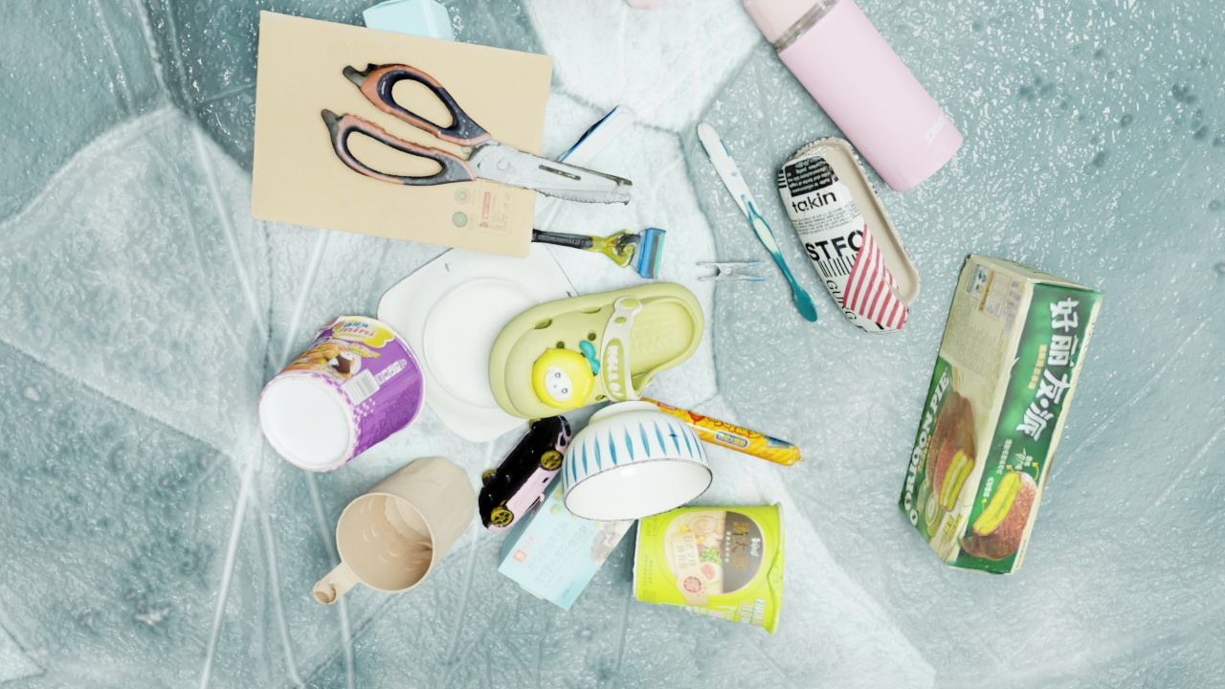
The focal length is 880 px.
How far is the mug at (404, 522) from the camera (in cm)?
74.1
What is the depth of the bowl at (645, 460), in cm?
68.5
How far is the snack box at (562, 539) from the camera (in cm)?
77.0
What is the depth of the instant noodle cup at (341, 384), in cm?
70.7
